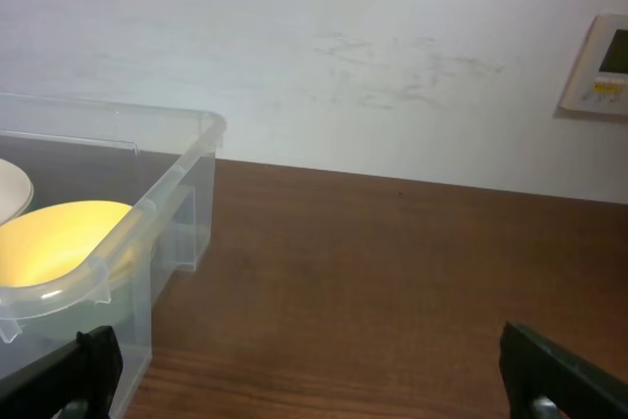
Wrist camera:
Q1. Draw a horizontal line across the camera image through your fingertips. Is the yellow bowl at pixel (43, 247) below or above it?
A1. above

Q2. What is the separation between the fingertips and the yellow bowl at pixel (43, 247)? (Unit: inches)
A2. about 12.3 inches

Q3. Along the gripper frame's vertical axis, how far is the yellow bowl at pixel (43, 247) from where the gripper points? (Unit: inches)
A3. 3.6 inches down

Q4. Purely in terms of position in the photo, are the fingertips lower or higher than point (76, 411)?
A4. higher

